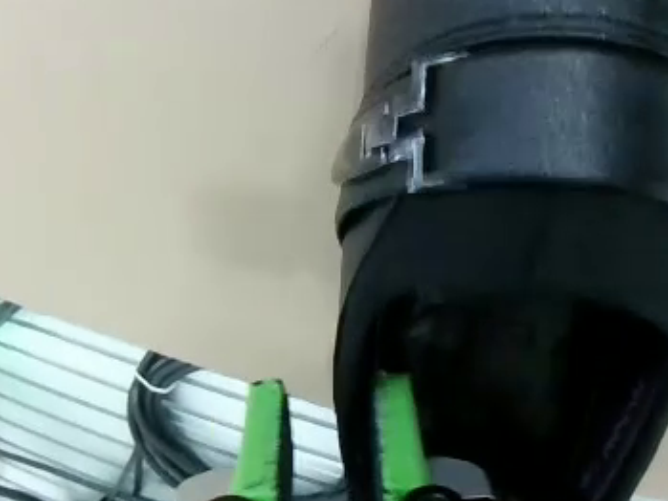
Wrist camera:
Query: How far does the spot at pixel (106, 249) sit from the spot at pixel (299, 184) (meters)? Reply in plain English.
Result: distance from the spot at pixel (299, 184) to the spot at pixel (106, 249) is roughly 0.079 meters
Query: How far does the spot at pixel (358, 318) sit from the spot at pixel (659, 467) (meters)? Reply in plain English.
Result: distance from the spot at pixel (659, 467) to the spot at pixel (358, 318) is roughly 0.172 meters
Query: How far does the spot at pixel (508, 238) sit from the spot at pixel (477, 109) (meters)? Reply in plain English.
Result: distance from the spot at pixel (477, 109) to the spot at pixel (508, 238) is roughly 0.021 meters
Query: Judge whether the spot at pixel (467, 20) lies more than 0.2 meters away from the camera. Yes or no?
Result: no
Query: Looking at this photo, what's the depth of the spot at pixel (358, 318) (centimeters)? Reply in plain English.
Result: Along the camera's viewing axis, the spot at pixel (358, 318) is 12.5 centimeters out.
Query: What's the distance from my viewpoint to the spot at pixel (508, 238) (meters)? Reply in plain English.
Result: The camera sees the spot at pixel (508, 238) at a depth of 0.106 meters.
